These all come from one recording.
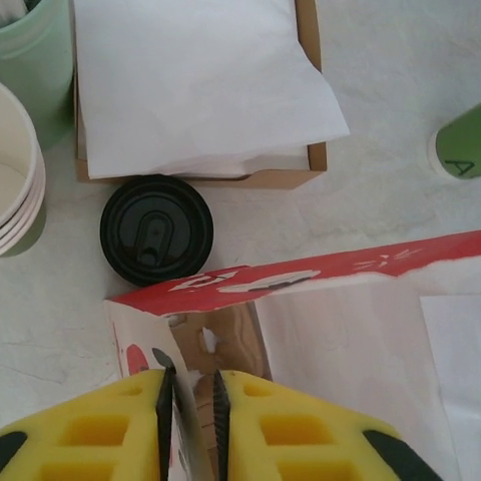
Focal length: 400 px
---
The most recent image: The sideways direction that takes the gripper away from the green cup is left.
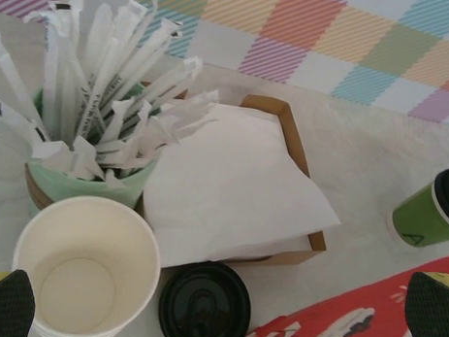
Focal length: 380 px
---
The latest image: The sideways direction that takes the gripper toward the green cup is left.
